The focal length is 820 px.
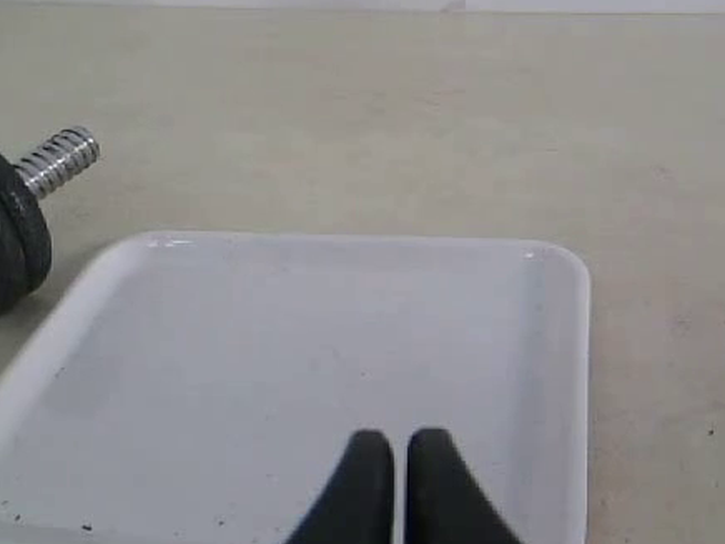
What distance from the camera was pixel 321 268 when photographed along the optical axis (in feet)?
1.403

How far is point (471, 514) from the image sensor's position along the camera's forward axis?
9.1 centimetres

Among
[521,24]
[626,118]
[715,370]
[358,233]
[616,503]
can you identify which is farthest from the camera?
[521,24]

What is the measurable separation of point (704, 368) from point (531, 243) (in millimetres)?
106

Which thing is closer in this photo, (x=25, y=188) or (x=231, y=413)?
(x=231, y=413)

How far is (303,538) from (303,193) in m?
0.413

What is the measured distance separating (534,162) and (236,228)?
178 millimetres

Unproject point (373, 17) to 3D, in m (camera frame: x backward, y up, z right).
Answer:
(-0.694, 0.215, 0.009)

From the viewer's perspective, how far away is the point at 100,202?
1.703 ft

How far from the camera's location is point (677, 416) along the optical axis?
320 mm

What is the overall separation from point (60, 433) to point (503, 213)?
24.4 cm

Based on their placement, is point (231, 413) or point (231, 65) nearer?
point (231, 413)

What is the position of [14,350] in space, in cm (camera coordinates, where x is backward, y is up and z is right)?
(-41.9, -3.9, -17.2)

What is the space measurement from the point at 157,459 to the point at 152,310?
9.9 cm

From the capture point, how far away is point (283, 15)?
2.374 ft

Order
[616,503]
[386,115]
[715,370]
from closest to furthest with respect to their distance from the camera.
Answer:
[616,503], [715,370], [386,115]

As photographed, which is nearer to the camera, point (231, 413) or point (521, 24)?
point (231, 413)

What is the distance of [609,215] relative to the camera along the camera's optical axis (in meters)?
0.428

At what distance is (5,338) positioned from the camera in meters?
0.427

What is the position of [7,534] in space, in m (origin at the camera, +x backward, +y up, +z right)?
(-0.327, -0.101, -0.136)

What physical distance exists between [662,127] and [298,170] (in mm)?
224

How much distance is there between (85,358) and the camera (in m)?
0.402

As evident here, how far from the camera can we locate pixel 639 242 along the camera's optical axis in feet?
1.336
